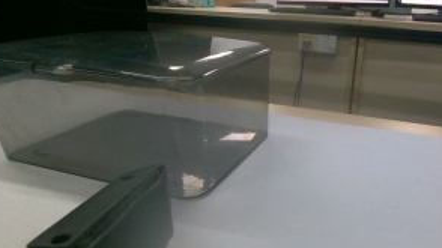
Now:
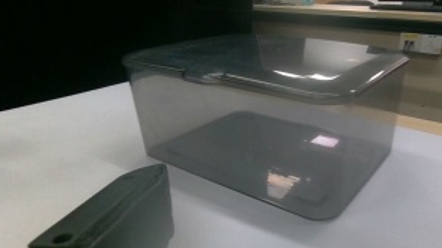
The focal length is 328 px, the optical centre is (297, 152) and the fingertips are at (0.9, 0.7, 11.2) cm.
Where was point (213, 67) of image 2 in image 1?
[67, 59]
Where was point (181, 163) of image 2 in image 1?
[49, 163]
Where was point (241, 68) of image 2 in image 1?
[97, 59]
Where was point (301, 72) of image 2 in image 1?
[159, 61]
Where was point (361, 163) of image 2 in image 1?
[231, 145]
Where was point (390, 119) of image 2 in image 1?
[261, 105]
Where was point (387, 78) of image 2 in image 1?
[248, 66]
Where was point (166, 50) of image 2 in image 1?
[19, 45]
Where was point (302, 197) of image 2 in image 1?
[173, 180]
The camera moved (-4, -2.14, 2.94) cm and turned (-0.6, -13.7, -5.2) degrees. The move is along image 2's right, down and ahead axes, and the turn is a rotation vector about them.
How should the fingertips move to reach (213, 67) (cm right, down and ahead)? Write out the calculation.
In image 1: (67, 59)
Lens distortion: small
Corrected for the turn = (67, 59) rotated by (0.6, 13.7, 5.2) degrees = (176, 52)
Shift in x = 176 - 213 = -37 px
Pixels from centre = 176 - 297 = -121 px
Depth = (focal length * move right - pixels from centre * move ahead) / shift = (328 * (-4) - (-121) * 2.94) / (-37) = (-1312 - (-355.74)) / (-37) = -956.26 / (-37) = 25.8 cm
Right of the camera = (x - centre x) * depth / focal length = (213 - 297) * 25.8 / 328 = -6.6 cm
Down from the camera = (y - centre y) * depth / focal length = (67 - 152) * 25.8 / 328 = -6.7 cm
Offset = (right, down, depth) - fingertips = (-6.6, -6.7, 25.8) - (0.9, 0.7, 11.2) = (-7.5, -7.4, 14.6) cm
Would closing now pinch that exact spot? no
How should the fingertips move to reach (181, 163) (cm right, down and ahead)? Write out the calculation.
In image 1: (49, 163)
Lens distortion: small, but there's too little parallax to triangulate reliably
Estimated depth ≈ 31.2 cm
Right of the camera = (x - centre x) * depth / focal length = (181 - 297) * 31.2 / 328 = -11.0 cm
Down from the camera = (y - centre y) * depth / focal length = (163 - 152) * 31.2 / 328 = 1.0 cm
Offset = (right, down, depth) - fingertips = (-11.0, 1.0, 31.2) - (0.9, 0.7, 11.2) = (-11.9, 0.3, 20.0) cm
Would closing now pinch that exact spot? no
